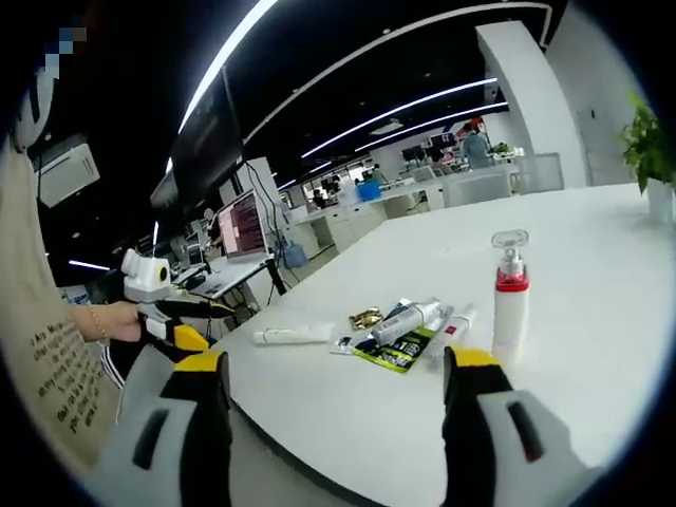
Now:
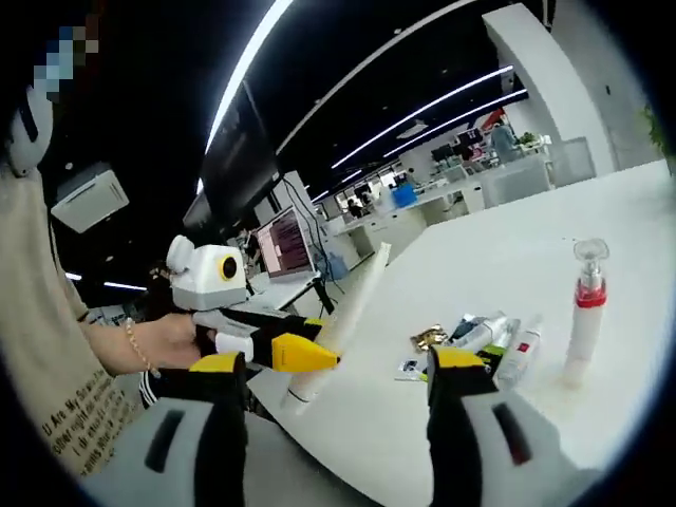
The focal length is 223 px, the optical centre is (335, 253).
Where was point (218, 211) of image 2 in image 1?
[183, 192]
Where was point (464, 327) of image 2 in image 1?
[398, 310]
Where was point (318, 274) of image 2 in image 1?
[271, 255]
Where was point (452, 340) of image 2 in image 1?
[384, 320]
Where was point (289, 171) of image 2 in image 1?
[258, 157]
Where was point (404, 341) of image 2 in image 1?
[343, 320]
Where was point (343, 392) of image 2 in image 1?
[284, 363]
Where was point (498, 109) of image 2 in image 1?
[476, 117]
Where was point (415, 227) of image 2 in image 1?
[376, 221]
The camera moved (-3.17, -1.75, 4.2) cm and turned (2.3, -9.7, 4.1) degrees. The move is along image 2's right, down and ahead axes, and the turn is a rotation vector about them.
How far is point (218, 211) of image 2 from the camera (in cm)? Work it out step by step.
In image 1: (183, 192)
Lens distortion: too large to triangulate
Depth by eye ≈ 86.5 cm
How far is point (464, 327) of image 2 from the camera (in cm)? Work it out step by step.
In image 1: (398, 310)
Lens distortion: too large to triangulate
Depth by eye ≈ 33.0 cm
